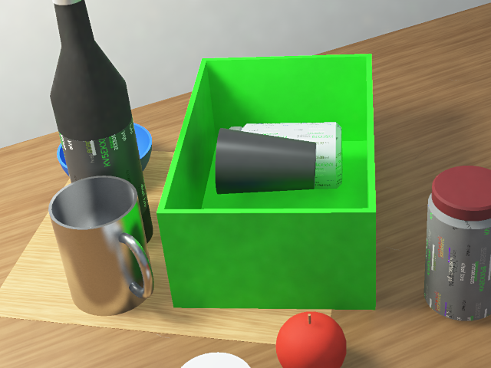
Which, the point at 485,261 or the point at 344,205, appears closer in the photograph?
the point at 485,261

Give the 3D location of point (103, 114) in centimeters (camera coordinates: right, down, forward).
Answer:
(-13.8, -6.7, 85.9)

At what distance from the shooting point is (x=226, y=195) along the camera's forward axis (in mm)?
1029

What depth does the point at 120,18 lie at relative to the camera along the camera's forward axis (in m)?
1.34

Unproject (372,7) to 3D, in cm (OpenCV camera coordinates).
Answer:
(21.9, -30.4, 152.8)

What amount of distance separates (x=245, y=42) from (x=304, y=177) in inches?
22.93

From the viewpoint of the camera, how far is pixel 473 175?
31.34 inches

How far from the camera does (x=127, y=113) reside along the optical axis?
886 millimetres

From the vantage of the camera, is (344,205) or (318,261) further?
(344,205)

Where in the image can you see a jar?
[459, 244]

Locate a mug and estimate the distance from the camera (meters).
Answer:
(102, 248), 0.835 meters

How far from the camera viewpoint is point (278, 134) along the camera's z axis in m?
0.99

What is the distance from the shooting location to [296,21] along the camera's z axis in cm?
147.8

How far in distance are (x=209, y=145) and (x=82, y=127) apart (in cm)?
23.8

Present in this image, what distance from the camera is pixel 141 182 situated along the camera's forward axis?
3.078 ft

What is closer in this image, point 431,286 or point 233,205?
point 431,286

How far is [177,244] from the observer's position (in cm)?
83.7

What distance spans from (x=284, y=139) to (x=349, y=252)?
0.547 feet

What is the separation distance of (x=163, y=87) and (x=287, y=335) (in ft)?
2.43
